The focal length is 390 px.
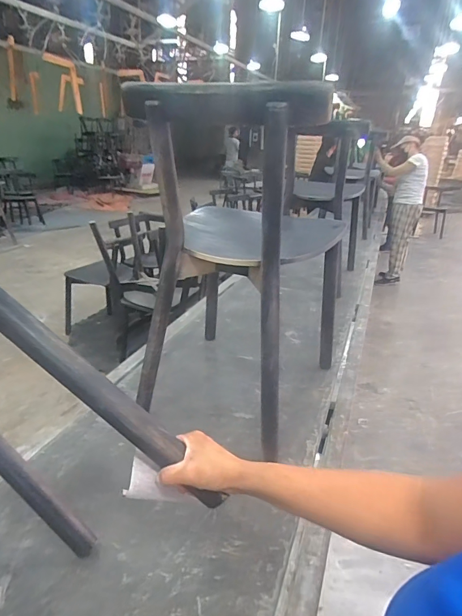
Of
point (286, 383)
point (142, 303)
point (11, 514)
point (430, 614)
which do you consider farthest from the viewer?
point (142, 303)

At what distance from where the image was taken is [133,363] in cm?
128.7

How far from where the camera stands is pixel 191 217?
3.598 ft

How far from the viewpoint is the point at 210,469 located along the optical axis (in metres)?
0.463

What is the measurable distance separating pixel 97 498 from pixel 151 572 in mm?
199

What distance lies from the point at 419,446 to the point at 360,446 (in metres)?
0.330

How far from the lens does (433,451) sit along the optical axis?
2005 mm

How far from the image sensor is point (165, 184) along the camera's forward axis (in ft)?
2.726

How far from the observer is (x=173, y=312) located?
2292 mm

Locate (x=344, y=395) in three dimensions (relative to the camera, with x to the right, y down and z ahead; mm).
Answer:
(338, 260, 1165)

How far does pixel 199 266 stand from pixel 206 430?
422 millimetres

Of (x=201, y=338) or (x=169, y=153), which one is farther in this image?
(x=201, y=338)

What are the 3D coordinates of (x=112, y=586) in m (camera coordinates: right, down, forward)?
(-0.195, 0.461, 0.648)

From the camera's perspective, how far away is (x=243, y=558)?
0.695 meters

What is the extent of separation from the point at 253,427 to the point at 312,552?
0.339m

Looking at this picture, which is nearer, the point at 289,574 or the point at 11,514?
the point at 289,574

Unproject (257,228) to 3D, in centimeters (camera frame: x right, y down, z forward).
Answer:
(7.0, -21.1, 104.0)

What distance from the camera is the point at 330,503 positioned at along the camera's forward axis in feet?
1.385

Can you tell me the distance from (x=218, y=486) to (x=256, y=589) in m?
0.324

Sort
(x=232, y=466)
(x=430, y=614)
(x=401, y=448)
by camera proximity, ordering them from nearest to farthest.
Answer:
1. (x=430, y=614)
2. (x=232, y=466)
3. (x=401, y=448)

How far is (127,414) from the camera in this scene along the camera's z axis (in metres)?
0.477

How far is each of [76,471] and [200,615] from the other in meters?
0.394

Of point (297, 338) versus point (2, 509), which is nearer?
point (2, 509)
